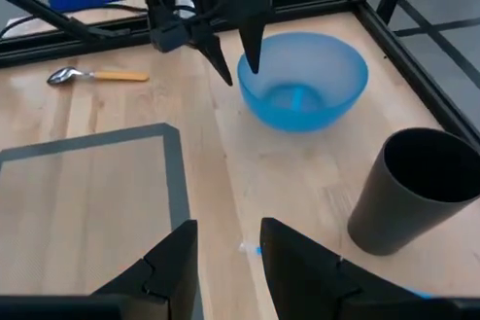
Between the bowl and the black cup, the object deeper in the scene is the bowl.
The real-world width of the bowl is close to 0.164 metres.
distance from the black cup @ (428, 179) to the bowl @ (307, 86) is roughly 0.254 metres
